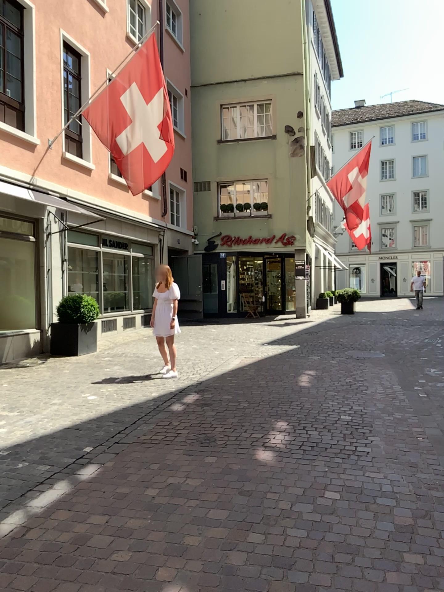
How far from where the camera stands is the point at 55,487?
11.1 feet

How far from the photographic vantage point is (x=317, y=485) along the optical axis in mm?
3320

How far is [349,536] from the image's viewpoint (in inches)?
106

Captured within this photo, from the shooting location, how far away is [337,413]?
4.91 m

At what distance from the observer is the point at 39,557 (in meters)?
2.51

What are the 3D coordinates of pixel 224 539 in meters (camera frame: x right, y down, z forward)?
(0.01, 1.31, 2.66)

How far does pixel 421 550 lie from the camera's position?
256 cm

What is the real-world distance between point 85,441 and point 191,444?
0.99 metres

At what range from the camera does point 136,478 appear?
11.5ft

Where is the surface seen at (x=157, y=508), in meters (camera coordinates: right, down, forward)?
(-0.40, 1.31, 3.03)

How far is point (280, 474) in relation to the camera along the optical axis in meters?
3.51

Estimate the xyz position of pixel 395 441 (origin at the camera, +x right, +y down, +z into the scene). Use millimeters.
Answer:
(1464, 1251, 4207)

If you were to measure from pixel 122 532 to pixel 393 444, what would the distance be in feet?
7.96

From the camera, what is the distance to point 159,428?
468 cm
